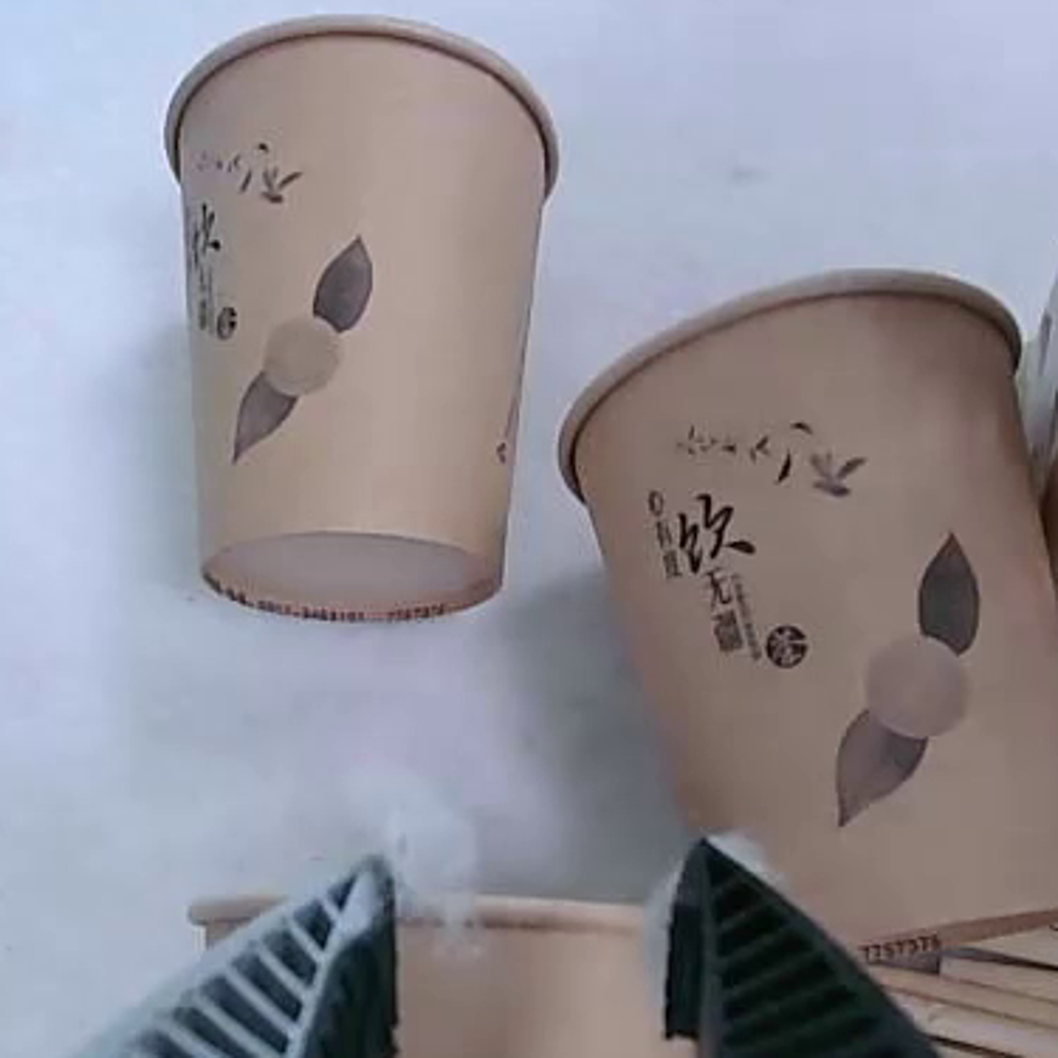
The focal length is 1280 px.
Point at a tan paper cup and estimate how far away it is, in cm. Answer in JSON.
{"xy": [365, 165], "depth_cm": 19.4}
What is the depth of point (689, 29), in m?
0.28
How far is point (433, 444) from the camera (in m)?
0.20
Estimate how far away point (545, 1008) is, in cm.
15.5
